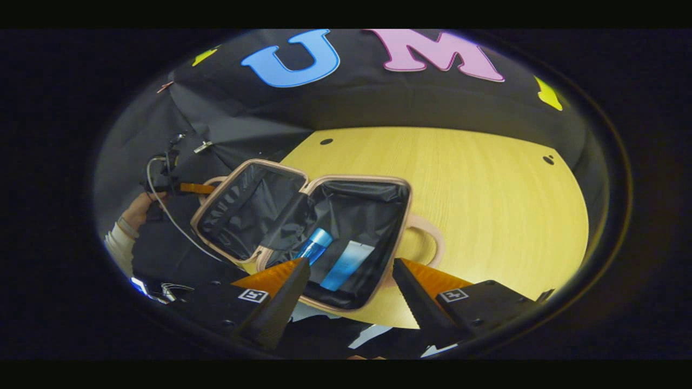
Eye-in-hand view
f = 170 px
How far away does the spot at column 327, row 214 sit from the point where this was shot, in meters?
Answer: Approximately 0.37 meters.
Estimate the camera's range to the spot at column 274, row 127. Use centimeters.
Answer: Its depth is about 58 centimeters.
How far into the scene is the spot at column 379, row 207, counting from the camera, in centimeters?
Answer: Approximately 34 centimeters.
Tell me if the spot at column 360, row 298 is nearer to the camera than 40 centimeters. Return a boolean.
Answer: True
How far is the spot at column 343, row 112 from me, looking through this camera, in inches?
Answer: I'd estimate 21 inches.
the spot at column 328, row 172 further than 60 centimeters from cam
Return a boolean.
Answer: False
